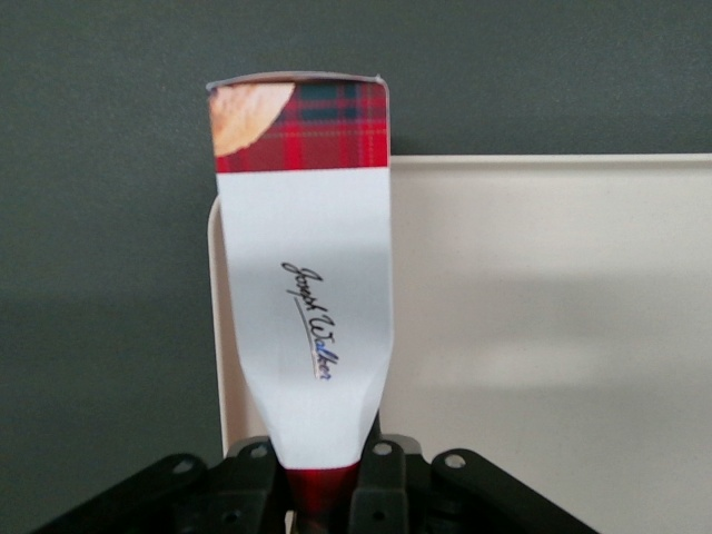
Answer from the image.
Please report the distance between the lens and the dark grey table at pixel x=100, y=223.
=> 20.2 cm
What's the depth of the spot at x=425, y=240 in this frame?
=> 20.3 cm
what depth is the box at pixel x=306, y=289 at
=> 10.8 cm
